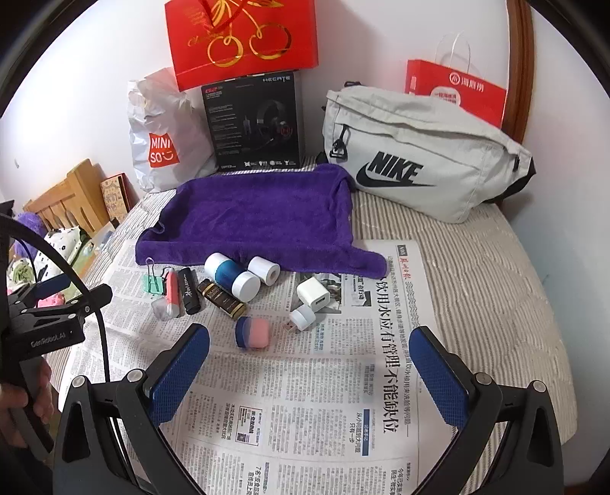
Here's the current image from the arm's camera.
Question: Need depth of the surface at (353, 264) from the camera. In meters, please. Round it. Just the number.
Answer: 0.29

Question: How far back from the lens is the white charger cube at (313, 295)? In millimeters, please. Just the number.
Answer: 259

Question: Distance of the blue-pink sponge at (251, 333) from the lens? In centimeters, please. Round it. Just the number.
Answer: 23

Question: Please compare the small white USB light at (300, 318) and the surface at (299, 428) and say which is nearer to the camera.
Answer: surface at (299, 428)

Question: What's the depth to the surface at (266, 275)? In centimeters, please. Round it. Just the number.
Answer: 28

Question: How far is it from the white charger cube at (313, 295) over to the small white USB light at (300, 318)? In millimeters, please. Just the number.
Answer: 30

